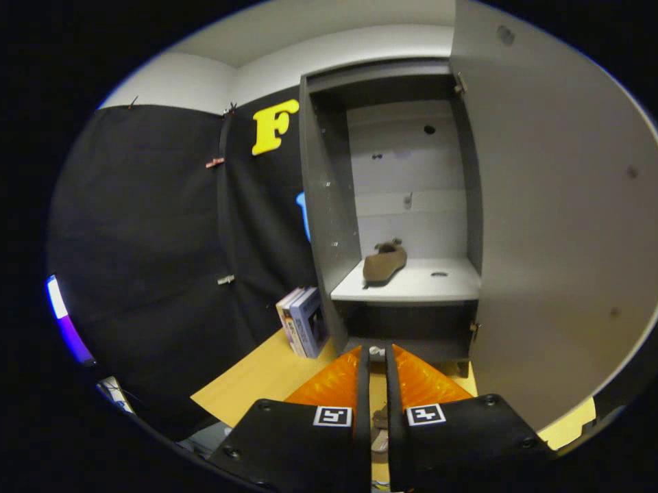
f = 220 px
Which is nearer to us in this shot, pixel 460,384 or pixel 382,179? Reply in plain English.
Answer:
Comparing pixel 460,384 and pixel 382,179, the smaller distance from the camera belongs to pixel 460,384.
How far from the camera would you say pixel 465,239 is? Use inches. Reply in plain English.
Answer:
The distance between the lens and pixel 465,239 is 22.9 inches.
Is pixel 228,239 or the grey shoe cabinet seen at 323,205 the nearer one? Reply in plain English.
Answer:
In the comparison between pixel 228,239 and the grey shoe cabinet seen at 323,205, the closer to the camera is the grey shoe cabinet seen at 323,205.
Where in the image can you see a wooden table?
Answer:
253,383
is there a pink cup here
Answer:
no
